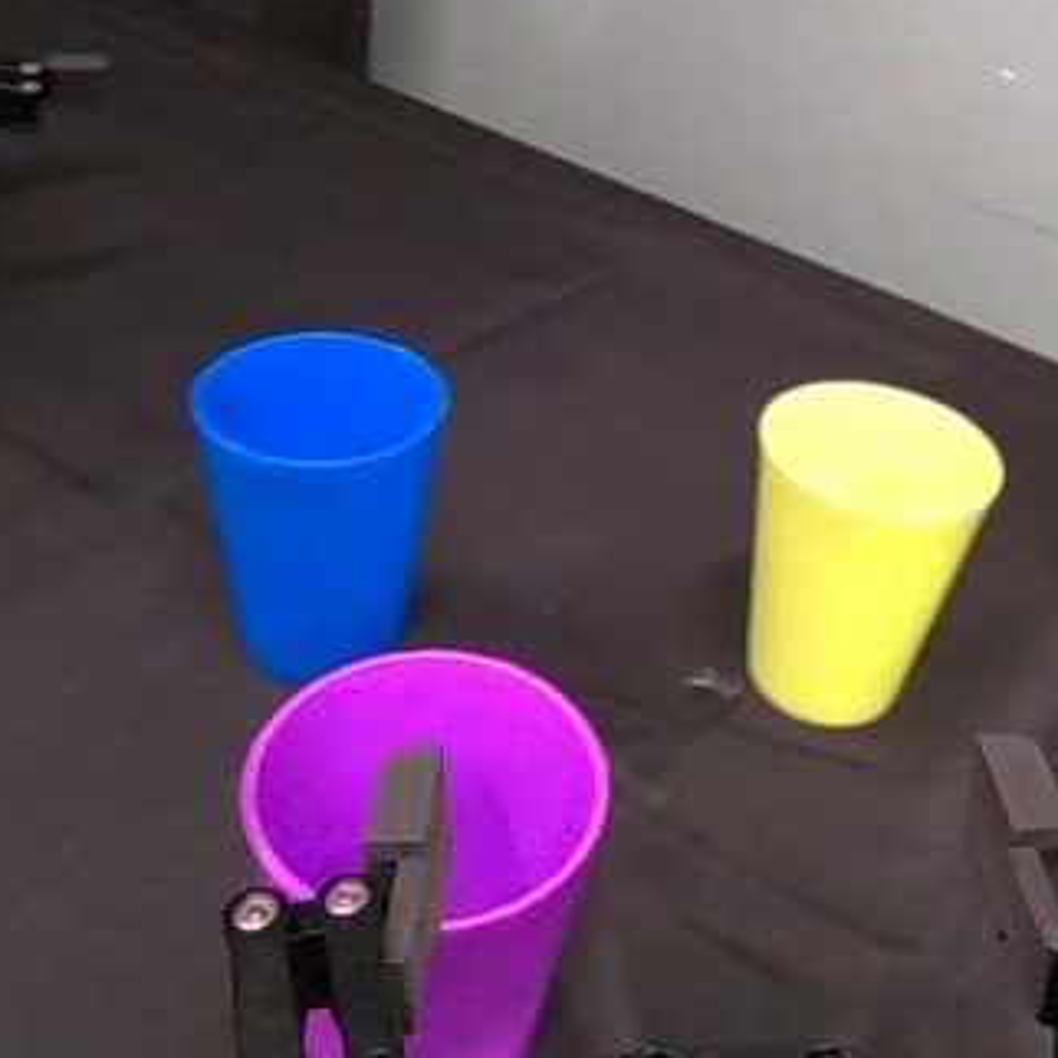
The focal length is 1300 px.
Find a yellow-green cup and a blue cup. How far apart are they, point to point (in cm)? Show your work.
Yellow-green cup: at (872, 543), depth ≈ 32.0 cm
Blue cup: at (320, 497), depth ≈ 31.3 cm
Offset across the image ≈ 13.5 cm
Depth offset = 32.0 - 31.3 = 0.7 cm
Straight-line distance = √(offset across the image² + depth offset²) = √(13.5² + 0.7²) = 13.5 cm
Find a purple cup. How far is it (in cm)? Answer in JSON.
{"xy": [510, 970], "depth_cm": 22.1}
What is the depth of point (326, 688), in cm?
24.7
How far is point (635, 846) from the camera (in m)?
0.322
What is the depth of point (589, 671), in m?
0.372
